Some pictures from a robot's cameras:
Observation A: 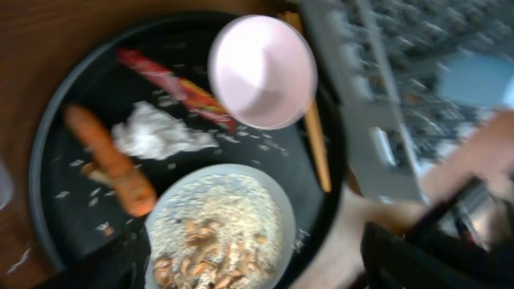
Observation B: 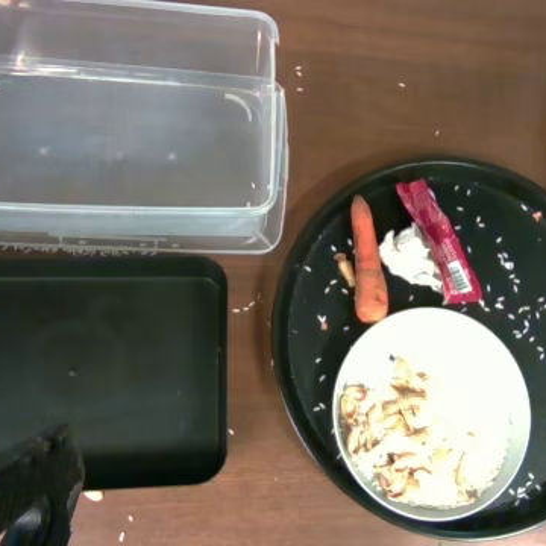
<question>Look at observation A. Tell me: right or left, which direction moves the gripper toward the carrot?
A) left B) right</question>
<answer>A)</answer>
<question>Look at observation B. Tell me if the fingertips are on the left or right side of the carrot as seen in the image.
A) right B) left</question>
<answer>B)</answer>
